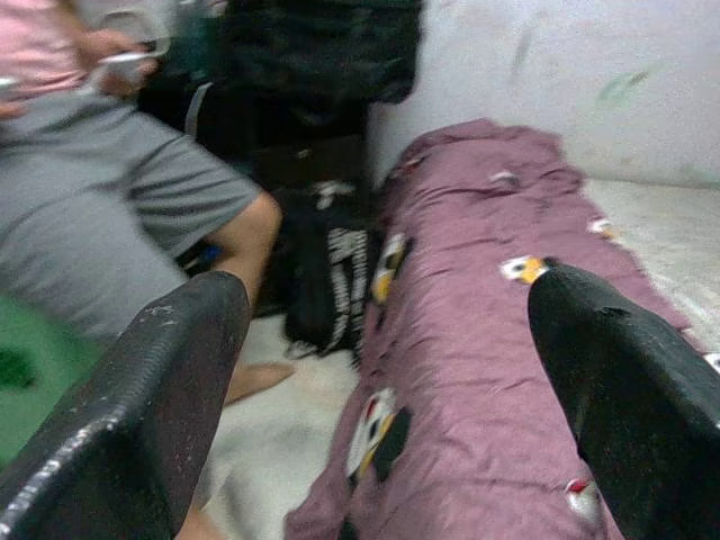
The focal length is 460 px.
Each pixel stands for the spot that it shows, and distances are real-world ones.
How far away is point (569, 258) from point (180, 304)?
900 mm

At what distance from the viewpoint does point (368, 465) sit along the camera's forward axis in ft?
2.15

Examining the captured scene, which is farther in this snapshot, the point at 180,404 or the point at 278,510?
the point at 278,510

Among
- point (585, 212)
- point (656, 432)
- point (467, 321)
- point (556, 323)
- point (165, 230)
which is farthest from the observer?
point (585, 212)

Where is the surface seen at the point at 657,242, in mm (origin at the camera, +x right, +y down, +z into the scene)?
(667, -66, 1025)

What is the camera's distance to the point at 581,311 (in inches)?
3.18

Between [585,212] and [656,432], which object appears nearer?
[656,432]

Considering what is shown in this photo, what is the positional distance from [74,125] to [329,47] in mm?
528

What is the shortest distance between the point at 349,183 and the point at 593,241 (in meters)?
0.57

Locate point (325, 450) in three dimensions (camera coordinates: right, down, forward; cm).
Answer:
(-8.0, 38.7, 98.6)

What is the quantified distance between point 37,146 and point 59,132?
0.05 meters

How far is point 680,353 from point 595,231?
104.7 cm

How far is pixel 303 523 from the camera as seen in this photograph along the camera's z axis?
808 mm

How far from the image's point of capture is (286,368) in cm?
114.5

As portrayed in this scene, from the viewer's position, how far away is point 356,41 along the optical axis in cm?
97.1

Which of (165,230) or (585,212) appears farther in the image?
(585,212)

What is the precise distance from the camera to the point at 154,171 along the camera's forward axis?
812 millimetres

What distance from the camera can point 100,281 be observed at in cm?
59.0

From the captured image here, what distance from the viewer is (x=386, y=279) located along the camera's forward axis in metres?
1.04

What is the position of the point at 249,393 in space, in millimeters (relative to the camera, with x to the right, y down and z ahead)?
(-269, 288, 1083)

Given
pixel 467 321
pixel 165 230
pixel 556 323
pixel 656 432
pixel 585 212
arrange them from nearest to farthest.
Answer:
pixel 656 432, pixel 556 323, pixel 467 321, pixel 165 230, pixel 585 212

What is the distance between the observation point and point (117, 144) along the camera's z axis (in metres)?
0.76

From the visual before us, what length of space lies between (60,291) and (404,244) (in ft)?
2.01
